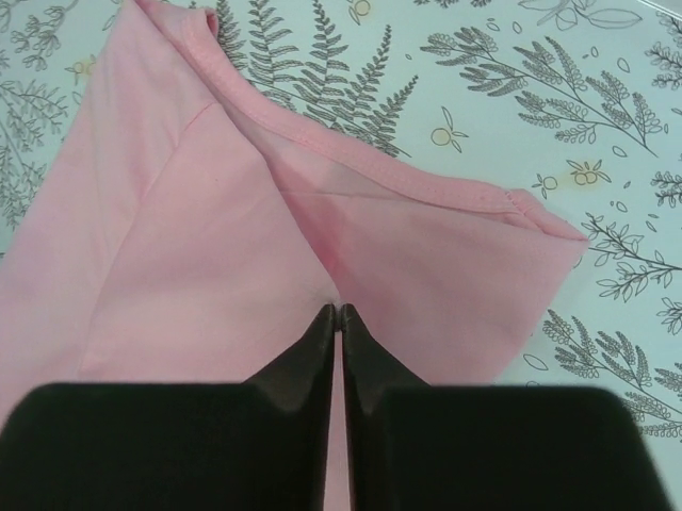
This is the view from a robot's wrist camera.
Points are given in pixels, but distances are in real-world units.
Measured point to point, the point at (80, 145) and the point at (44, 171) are 0.032 meters apart.
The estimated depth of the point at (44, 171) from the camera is 0.230 meters.
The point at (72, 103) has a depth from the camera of 0.227 meters.
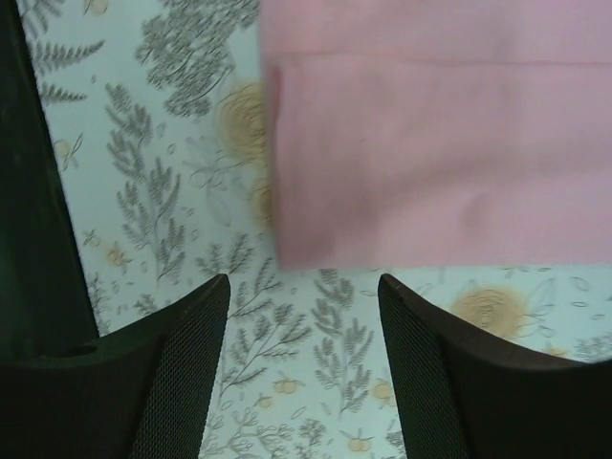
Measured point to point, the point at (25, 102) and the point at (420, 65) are 0.199 meters apart.
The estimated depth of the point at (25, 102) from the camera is 0.189 meters.
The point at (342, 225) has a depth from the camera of 0.206 meters.
